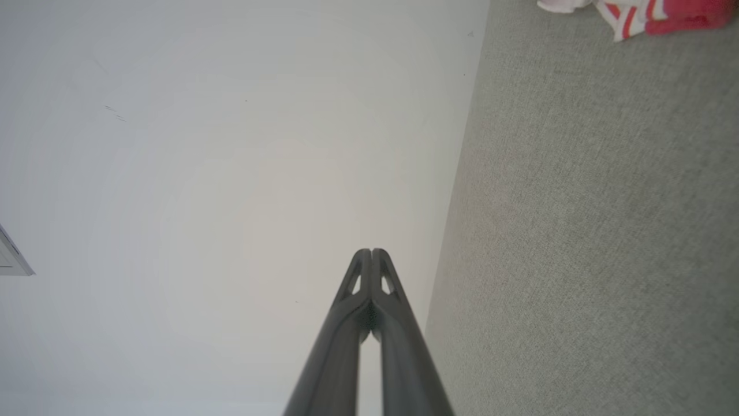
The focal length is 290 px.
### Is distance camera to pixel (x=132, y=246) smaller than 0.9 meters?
Yes

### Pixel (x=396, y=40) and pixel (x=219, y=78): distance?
323 millimeters

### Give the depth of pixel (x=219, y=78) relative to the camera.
507 millimeters

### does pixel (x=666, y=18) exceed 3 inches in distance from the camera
Yes

